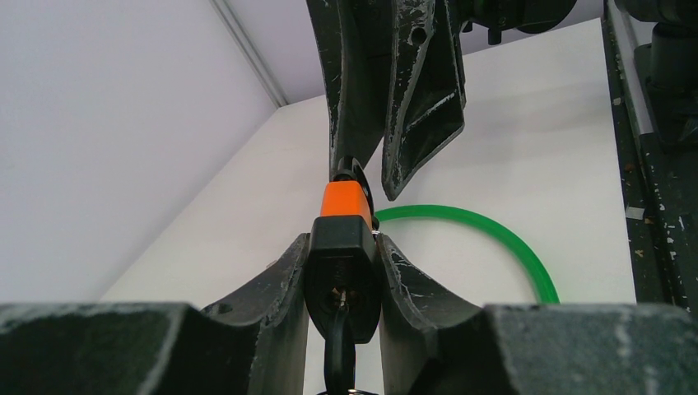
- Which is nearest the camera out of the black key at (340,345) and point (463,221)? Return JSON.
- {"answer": "black key at (340,345)"}
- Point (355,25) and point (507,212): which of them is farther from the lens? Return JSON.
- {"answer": "point (507,212)"}
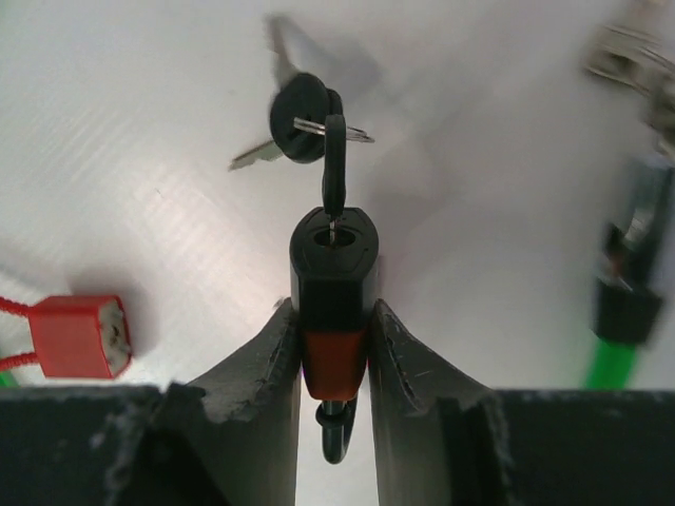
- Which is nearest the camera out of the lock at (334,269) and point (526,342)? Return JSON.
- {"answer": "lock at (334,269)"}
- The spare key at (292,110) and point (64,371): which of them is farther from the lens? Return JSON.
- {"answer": "point (64,371)"}
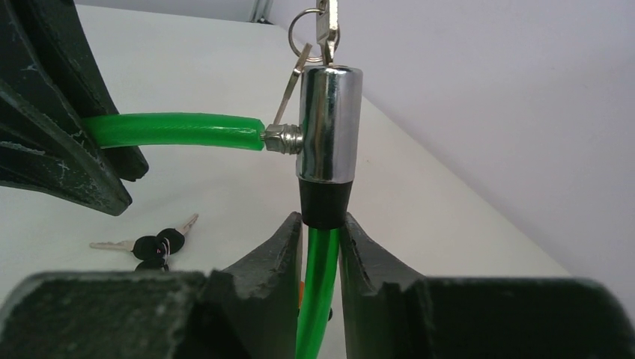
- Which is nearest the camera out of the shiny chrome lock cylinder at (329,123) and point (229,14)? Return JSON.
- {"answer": "shiny chrome lock cylinder at (329,123)"}
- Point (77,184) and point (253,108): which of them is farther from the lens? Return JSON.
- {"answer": "point (253,108)"}
